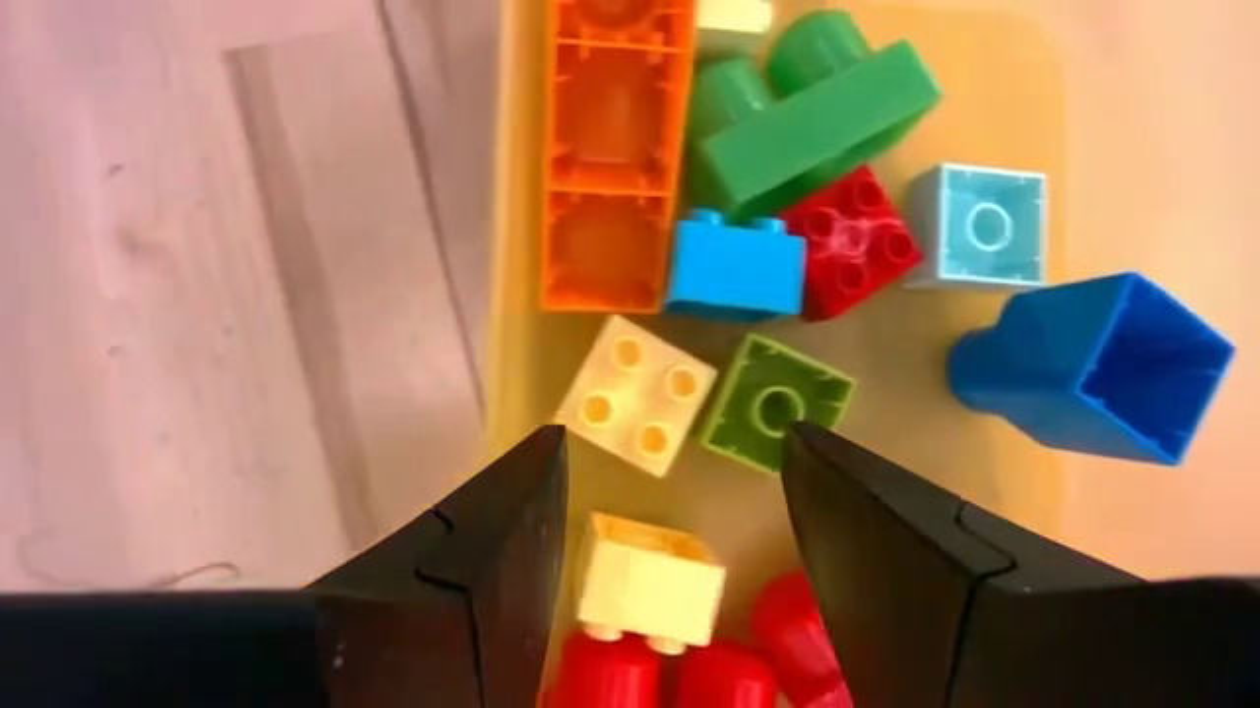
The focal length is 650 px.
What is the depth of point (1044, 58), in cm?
20.6
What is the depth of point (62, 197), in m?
0.17
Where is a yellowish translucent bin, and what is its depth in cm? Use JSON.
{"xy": [995, 126], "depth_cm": 20.3}
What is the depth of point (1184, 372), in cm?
14.6
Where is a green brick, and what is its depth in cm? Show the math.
Location: (780, 390)
Endpoints: (751, 464), (803, 354)
Apparent size = √((803 - 751)² + (464 - 354)²) = 122 px
Physical size ≈ 3.1 cm
Distance = focal length · physical size / apparent size = 650 · 3.1 / 122 = 16.5 cm
